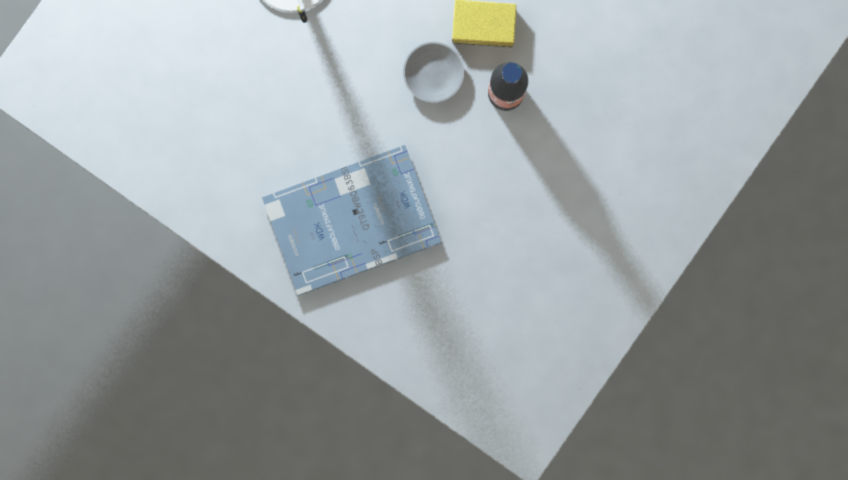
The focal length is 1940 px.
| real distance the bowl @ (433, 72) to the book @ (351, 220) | 28 cm |
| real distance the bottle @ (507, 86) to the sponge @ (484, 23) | 19 cm |
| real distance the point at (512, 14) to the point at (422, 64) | 17 cm |
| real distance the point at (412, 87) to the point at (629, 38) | 37 cm |
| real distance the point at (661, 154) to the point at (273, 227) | 65 cm |
